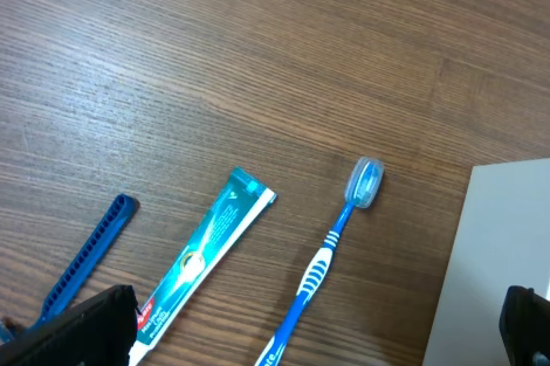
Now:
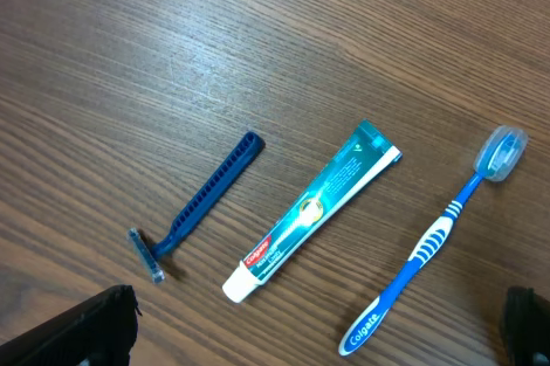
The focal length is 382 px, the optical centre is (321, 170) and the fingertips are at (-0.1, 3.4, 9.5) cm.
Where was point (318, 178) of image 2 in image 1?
[198, 230]
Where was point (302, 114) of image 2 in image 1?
[174, 168]
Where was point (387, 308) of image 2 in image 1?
[284, 344]
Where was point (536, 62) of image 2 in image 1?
[385, 96]
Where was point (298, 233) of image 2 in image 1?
[183, 288]
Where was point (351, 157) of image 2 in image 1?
[227, 205]
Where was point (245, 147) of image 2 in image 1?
[116, 211]
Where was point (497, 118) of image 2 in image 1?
[359, 150]
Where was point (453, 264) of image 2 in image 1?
[340, 290]
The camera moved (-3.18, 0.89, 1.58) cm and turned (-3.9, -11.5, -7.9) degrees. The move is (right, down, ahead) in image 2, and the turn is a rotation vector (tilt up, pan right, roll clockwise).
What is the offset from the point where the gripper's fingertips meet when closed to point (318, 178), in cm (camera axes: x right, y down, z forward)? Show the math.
In image 1: (198, 230)
Lens distortion: small
Without the rotation = (198, 230) rotated by (3.9, 11.5, 7.9) degrees = (274, 190)
Parallax in x = 274 - 318 = -44 px
Pixels from centre = 274 - 321 = -47 px
Depth = (focal length * move right - pixels from centre * move ahead) / parallax = (382 * (-3.18) - (-47) * 1.58) / (-44) = (-1214.76 - (-74.26)) / (-44) = -1140.5 / (-44) = 25.9 cm
Right of the camera = (x - centre x) * depth / focal length = (318 - 321) * 25.9 / 382 = -0.2 cm
Down from the camera = (y - centre y) * depth / focal length = (178 - 170) * 25.9 / 382 = 0.5 cm
From the fingertips = (right, down, depth) - fingertips = (-0.2, 0.5, 25.9) - (-0.1, 3.4, 9.5) = (-0.1, -2.9, 16.4) cm
If I closed now, would that point be between the fingertips? no
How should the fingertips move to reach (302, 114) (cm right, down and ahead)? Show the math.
In image 1: (174, 168)
Lens distortion: small
Without the rotation = (174, 168) rotated by (3.9, 11.5, 7.9) degrees = (259, 129)
Parallax in x = 259 - 302 = -43 px
Pixels from centre = 259 - 321 = -62 px
Depth = (focal length * move right - pixels from centre * move ahead) / parallax = (382 * (-3.18) - (-62) * 1.58) / (-43) = (-1214.76 - (-97.96)) / (-43) = -1116.8 / (-43) = 26.0 cm
Right of the camera = (x - centre x) * depth / focal length = (302 - 321) * 26.0 / 382 = -1.3 cm
Down from the camera = (y - centre y) * depth / focal length = (114 - 170) * 26.0 / 382 = -3.8 cm
From the fingertips = (right, down, depth) - fingertips = (-1.3, -3.8, 26.0) - (-0.1, 3.4, 9.5) = (-1.2, -7.2, 16.5) cm
If I closed now, would that point be between the fingertips? no
